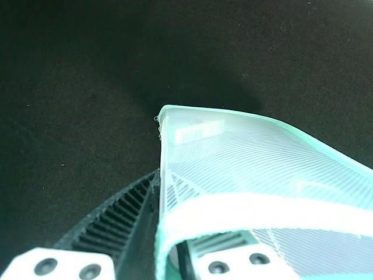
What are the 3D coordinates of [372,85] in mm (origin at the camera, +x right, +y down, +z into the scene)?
(172, -46, 237)

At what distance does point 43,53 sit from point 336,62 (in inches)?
9.51

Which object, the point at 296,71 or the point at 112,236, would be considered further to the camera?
the point at 296,71

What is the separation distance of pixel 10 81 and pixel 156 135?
0.121 metres

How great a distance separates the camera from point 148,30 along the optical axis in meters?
0.209

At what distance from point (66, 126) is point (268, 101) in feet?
0.562

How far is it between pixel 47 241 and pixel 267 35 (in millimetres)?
259

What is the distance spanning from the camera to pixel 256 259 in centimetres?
7.6

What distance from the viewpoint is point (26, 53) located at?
0.203 m

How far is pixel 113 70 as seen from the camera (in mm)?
212

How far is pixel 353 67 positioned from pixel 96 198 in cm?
25.3

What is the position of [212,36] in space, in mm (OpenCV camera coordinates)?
(26, -81, 215)

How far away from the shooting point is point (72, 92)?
0.213 m

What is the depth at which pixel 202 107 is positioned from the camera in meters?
0.223

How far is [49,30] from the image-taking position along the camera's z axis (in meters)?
0.202

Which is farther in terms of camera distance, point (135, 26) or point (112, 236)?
point (135, 26)

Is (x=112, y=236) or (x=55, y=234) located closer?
(x=112, y=236)

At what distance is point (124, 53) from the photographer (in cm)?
21.1

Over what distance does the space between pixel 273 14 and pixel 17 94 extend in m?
0.215

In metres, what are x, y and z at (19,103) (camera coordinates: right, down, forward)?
(-0.127, -0.025, 0.211)

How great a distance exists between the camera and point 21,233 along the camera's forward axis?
23.2 cm
